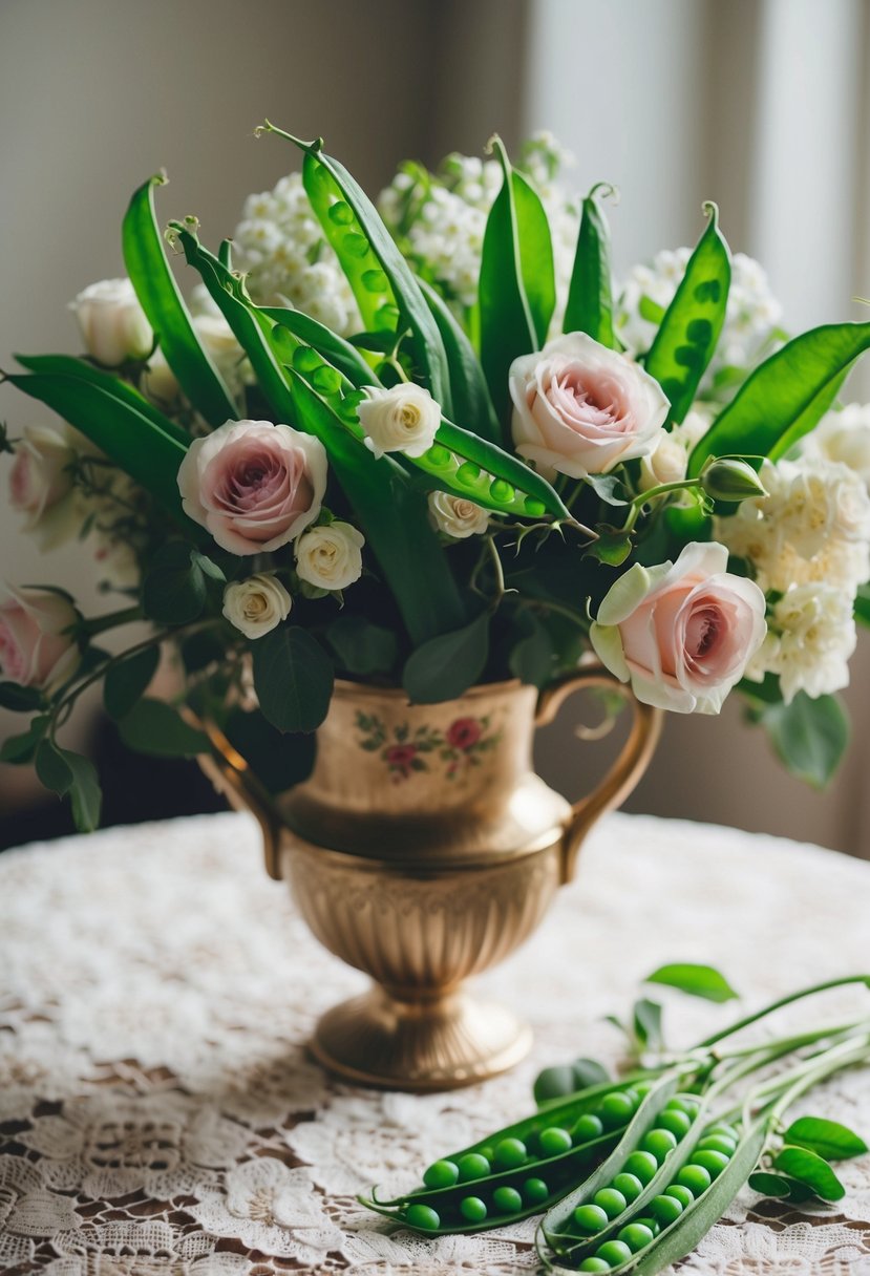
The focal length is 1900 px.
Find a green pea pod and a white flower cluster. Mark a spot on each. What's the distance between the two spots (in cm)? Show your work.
Green pea pod: at (513, 281), depth: about 75.8 cm
White flower cluster: at (466, 211), depth: about 84.6 cm
Gap in the image plane: about 5.1 cm
Depth gap = 84.6 - 75.8 = 8.8 cm
Straight-line distance = sqrt(gap in the image plane^2 + depth gap^2) = sqrt(5.1^2 + 8.8^2) = 10.2 cm
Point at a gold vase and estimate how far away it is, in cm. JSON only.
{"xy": [427, 866], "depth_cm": 80.3}
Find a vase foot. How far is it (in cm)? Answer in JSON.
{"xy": [420, 1041], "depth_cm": 84.6}
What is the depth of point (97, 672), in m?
0.807
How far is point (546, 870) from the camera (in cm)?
83.9
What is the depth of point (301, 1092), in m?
0.824
